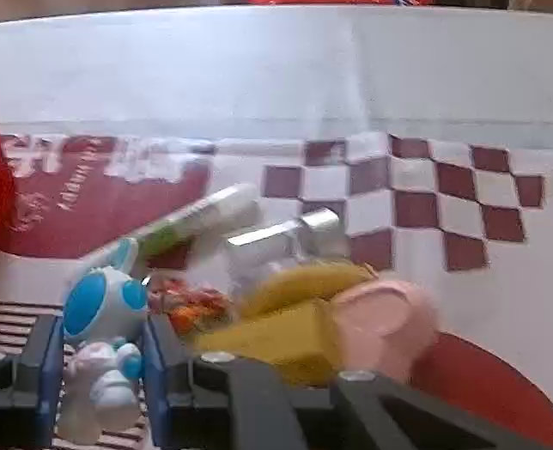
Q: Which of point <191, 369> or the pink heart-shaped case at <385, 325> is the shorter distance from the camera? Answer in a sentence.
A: Of point <191, 369> and the pink heart-shaped case at <385, 325>, nearest the camera position is point <191, 369>.
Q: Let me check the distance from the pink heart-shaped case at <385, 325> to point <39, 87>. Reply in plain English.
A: Straight-line distance, the pink heart-shaped case at <385, 325> to point <39, 87>: 39.7 centimetres.
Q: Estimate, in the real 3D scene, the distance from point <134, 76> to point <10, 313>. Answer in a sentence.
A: The estimated distance from point <10, 313> to point <134, 76> is 26.3 centimetres.
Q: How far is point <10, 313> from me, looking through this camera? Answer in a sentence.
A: The distance from the camera to point <10, 313> is 37.9 centimetres.
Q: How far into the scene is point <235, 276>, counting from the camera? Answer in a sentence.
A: From the lens, point <235, 276> is about 38.6 centimetres away.
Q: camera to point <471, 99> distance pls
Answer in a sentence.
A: The z-distance from the camera to point <471, 99> is 51.7 centimetres.
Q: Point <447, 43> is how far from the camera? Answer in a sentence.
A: The photo places point <447, 43> at a depth of 57.4 centimetres.
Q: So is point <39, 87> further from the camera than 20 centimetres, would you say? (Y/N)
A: Y
